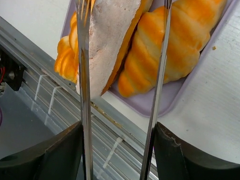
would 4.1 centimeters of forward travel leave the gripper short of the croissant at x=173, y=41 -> yes
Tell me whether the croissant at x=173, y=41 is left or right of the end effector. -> right
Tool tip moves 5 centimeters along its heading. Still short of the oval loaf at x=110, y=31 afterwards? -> yes
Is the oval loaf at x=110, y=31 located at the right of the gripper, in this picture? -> no
